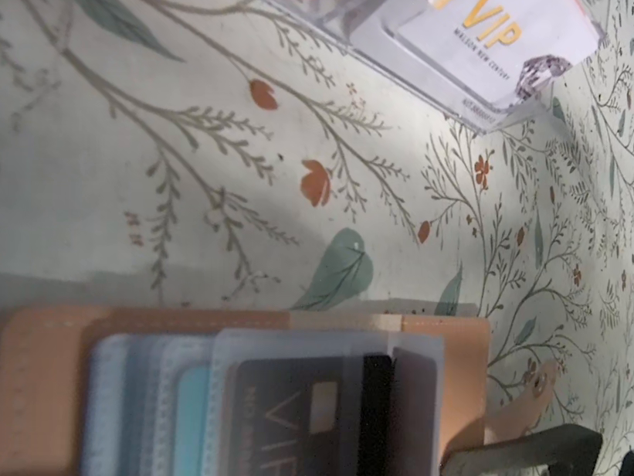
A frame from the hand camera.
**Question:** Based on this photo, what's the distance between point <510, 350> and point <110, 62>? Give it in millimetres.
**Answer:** In the real scene, point <510, 350> and point <110, 62> are separated by 193 millimetres, point to point.

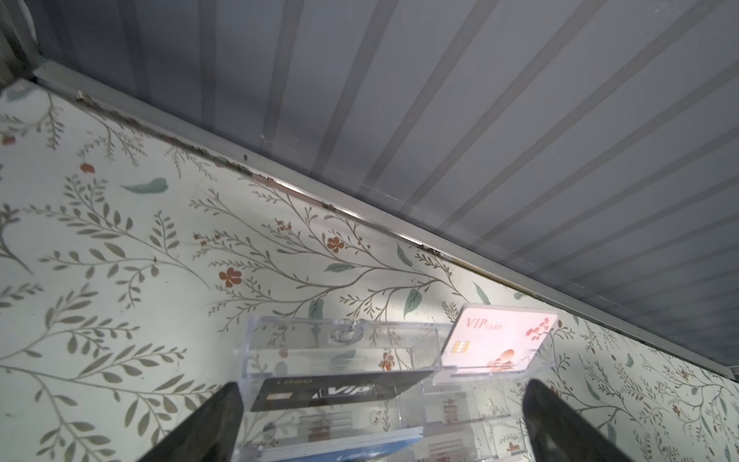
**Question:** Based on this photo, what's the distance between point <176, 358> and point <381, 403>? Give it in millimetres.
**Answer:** In the real scene, point <176, 358> and point <381, 403> are separated by 149 millimetres, point to point.

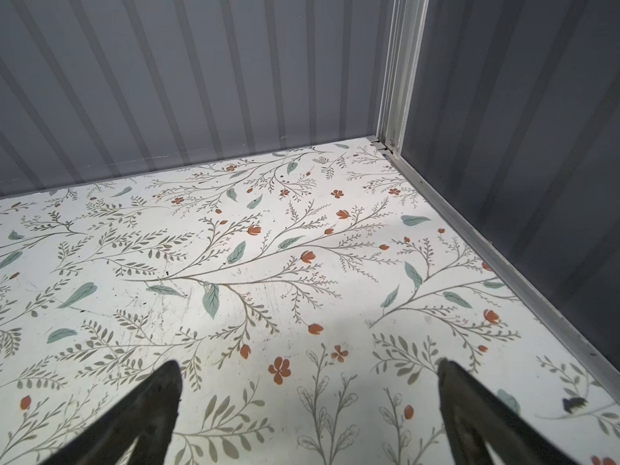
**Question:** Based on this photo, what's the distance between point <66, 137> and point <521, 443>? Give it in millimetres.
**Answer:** In the real scene, point <66, 137> and point <521, 443> are separated by 553 millimetres, point to point.

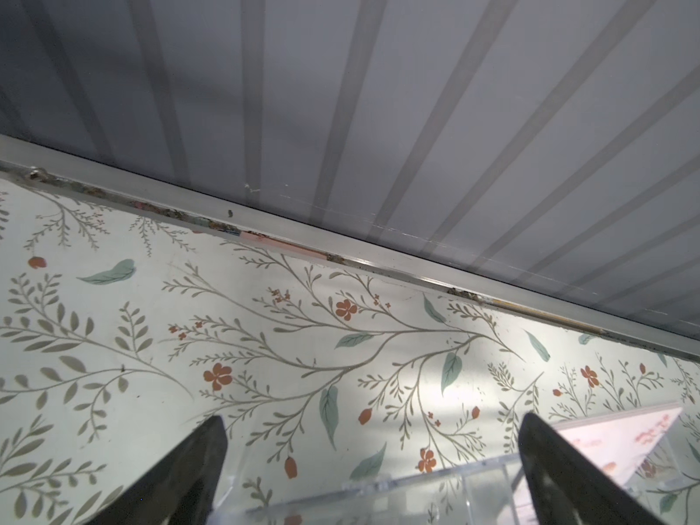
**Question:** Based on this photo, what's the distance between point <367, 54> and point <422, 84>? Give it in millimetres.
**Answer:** In the real scene, point <367, 54> and point <422, 84> are separated by 35 millimetres, point to point.

